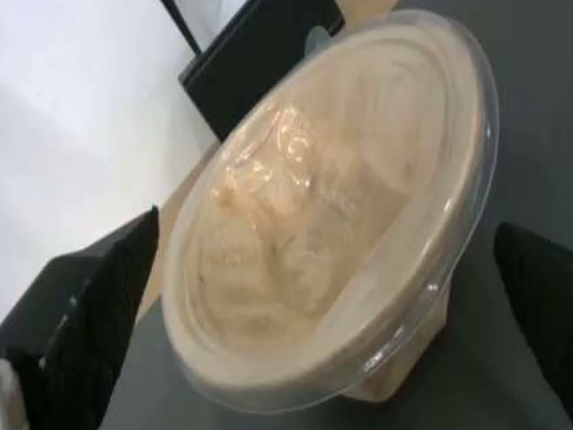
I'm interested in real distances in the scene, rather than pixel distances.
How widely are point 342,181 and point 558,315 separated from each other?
15.2 cm

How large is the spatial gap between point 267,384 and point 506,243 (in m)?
0.072

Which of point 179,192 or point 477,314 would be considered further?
point 179,192

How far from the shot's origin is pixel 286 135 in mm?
277

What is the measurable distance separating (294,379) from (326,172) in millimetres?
147

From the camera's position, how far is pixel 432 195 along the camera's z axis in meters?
0.119

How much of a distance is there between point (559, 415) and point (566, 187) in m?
0.079

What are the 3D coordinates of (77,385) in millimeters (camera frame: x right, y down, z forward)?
(-41, 25, 85)

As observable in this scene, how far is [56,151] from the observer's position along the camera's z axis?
63.6 cm

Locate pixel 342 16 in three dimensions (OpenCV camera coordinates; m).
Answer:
(0.071, -0.187, 0.557)

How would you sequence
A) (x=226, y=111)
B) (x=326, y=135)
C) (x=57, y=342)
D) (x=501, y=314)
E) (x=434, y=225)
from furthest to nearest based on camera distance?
(x=226, y=111) → (x=326, y=135) → (x=501, y=314) → (x=434, y=225) → (x=57, y=342)

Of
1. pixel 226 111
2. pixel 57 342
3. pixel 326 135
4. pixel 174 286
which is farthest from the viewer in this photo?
pixel 226 111

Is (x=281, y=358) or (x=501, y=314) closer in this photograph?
(x=281, y=358)

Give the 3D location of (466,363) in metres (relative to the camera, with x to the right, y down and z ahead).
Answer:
(0.069, 0.043, 0.164)

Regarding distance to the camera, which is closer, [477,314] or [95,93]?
[477,314]

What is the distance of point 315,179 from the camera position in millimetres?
259

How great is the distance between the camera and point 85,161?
64.9 cm

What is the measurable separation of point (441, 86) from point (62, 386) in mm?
139

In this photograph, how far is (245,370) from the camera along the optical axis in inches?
5.29

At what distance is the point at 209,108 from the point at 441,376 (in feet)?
1.366

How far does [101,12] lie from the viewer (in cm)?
62.6

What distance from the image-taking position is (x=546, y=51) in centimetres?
24.0

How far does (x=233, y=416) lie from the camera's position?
0.798ft
